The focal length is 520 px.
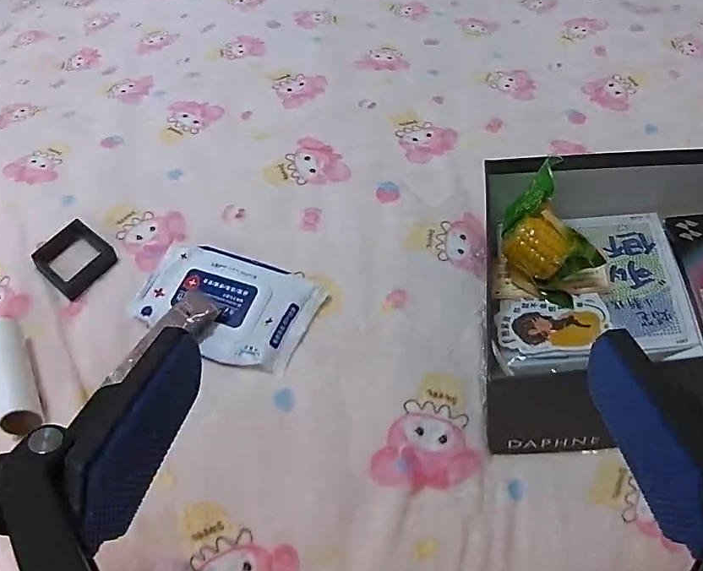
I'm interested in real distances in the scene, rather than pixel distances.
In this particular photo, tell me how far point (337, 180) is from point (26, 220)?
36.6 centimetres

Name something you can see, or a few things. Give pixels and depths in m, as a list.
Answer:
- black open box (550, 438): 0.358 m
- wet-wipe pack (233, 303): 0.441 m
- white tube (9, 375): 0.357 m

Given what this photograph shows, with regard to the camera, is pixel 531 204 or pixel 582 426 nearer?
pixel 582 426

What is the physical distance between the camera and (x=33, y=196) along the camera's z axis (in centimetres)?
53.1

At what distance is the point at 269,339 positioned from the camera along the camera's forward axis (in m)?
0.42

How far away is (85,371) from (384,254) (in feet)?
0.99

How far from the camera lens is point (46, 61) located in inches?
30.35

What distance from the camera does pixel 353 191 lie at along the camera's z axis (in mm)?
556

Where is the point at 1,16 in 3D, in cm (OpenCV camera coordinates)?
(-87.9, -59.8, 92.6)

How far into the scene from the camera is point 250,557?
32.2 centimetres

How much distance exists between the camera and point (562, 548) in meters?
0.32

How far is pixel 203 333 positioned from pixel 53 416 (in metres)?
0.15

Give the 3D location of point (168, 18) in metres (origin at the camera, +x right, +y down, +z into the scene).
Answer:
(-0.359, -0.489, 0.844)

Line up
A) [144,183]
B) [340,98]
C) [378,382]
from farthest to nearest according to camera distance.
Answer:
[340,98] > [144,183] > [378,382]

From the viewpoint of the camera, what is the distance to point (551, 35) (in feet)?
2.52

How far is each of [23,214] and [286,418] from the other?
39.0 centimetres

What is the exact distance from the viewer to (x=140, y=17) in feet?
2.81

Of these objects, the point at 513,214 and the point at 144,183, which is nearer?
the point at 513,214
